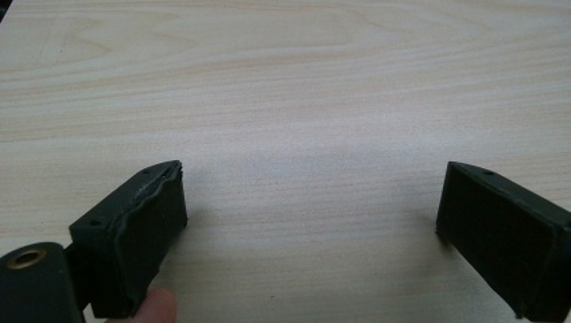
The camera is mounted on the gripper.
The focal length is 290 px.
- pixel <221, 238> depth (from camera): 9.7 cm
- depth of pixel <368, 73>: 13.1 cm
- less depth (pixel <233, 294> vs pixel <30, 26>): Pixel <233, 294>
- closer to viewer pixel <470, 115> vs pixel <107, 210>: Pixel <107, 210>
- depth of pixel <358, 203>: 10.3 cm
